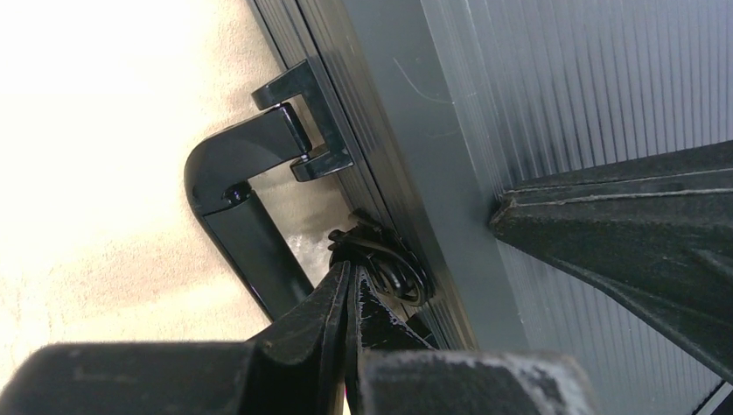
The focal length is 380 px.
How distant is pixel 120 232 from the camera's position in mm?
150

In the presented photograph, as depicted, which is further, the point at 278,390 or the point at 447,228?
the point at 447,228

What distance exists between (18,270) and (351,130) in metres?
0.135

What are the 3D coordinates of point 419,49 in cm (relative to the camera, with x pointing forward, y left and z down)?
(7.9, -1.1, -3.3)

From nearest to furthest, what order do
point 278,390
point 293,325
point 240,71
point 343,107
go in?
1. point 278,390
2. point 293,325
3. point 343,107
4. point 240,71

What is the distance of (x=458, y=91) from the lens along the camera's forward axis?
0.083 meters

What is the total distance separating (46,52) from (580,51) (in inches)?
6.59

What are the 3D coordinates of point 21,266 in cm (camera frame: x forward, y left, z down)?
(13.9, 12.8, 2.2)

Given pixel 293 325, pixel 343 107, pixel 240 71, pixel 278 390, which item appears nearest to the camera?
pixel 278 390

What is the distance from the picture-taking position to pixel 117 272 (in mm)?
153

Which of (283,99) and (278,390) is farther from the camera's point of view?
(283,99)

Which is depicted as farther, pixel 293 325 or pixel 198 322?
pixel 198 322

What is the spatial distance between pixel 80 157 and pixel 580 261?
166 millimetres

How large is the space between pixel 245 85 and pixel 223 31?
0.071ft

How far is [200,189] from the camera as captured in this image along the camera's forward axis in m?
0.142

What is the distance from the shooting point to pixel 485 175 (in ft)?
0.300

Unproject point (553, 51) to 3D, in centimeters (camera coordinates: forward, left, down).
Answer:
(9.2, -4.6, -3.8)

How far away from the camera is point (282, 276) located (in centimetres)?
15.9

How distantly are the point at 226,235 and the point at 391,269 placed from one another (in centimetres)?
6.8

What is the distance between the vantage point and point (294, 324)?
8.6cm

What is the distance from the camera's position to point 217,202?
0.470 ft

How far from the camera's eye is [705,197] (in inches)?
2.46

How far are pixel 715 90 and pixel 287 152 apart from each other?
0.145 metres
